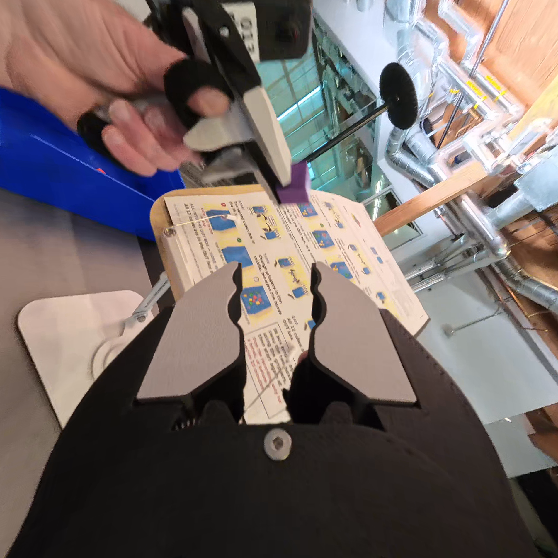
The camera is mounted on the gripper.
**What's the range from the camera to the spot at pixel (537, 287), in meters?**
2.539 m.

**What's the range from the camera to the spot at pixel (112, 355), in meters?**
0.304 m.

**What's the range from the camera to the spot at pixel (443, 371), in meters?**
0.070 m.

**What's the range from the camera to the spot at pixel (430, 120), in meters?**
3.451 m.

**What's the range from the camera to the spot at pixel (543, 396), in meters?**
3.405 m.

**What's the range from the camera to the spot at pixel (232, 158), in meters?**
0.188 m.

